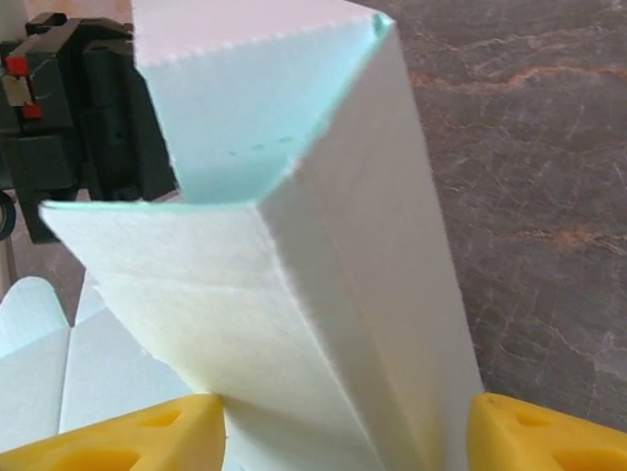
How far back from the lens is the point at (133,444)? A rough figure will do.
7 centimetres
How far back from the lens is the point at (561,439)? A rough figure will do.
7 centimetres
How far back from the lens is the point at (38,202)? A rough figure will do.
18 centimetres
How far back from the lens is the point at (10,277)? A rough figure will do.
56 centimetres
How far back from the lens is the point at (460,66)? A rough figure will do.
33 centimetres
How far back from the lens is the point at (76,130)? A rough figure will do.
18 centimetres
